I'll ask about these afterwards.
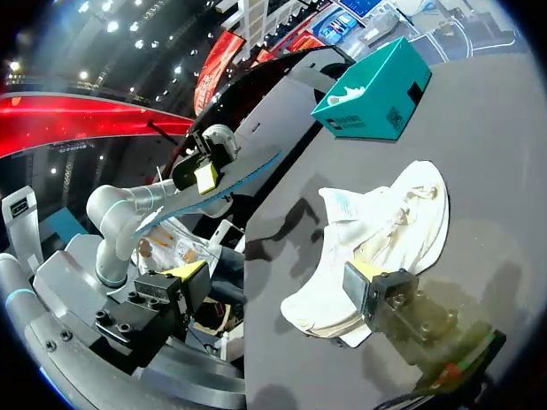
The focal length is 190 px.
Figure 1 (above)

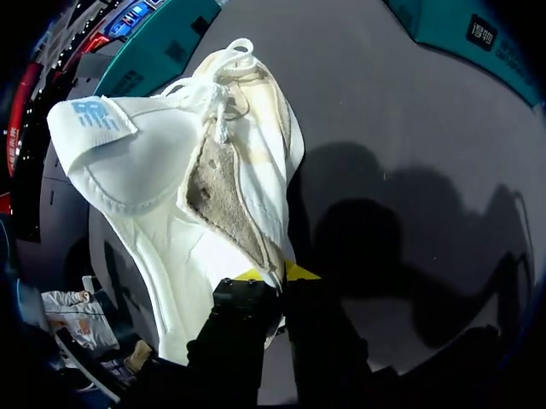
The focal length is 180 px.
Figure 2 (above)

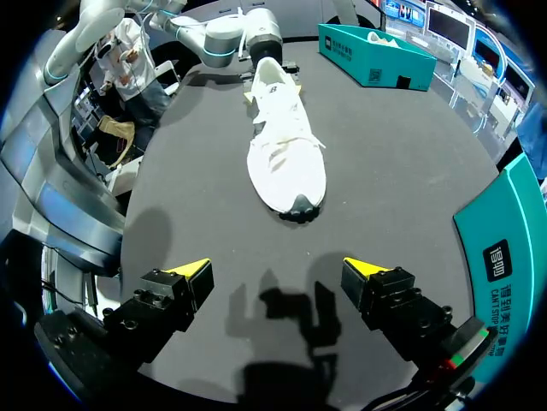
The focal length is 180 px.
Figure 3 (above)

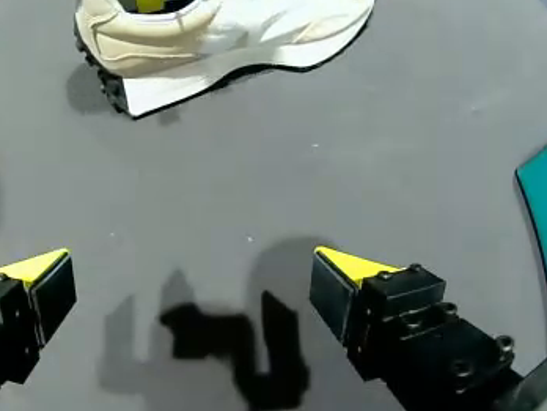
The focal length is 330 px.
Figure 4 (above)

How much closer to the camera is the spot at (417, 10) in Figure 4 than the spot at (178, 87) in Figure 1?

388 centimeters.

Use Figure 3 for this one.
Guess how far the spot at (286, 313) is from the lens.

Roughly 18 centimeters.

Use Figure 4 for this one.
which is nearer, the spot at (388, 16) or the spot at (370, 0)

The spot at (370, 0).

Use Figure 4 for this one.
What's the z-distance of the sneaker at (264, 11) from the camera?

Roughly 21 centimeters.

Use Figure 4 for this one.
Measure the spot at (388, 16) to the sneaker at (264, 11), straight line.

Roughly 18 centimeters.

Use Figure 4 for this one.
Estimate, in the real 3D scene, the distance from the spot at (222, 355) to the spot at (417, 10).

Roughly 40 centimeters.

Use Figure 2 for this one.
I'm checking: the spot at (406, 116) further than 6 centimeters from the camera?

Yep.

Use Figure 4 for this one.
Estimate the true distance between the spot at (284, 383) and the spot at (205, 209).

Roughly 14 centimeters.

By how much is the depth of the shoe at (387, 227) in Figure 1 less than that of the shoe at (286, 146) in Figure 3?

5 centimeters.

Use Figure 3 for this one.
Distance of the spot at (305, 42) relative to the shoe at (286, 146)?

Roughly 89 centimeters.

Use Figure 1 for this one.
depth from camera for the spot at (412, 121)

Roughly 32 centimeters.

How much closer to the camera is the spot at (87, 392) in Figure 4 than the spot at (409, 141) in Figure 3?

10 centimeters.

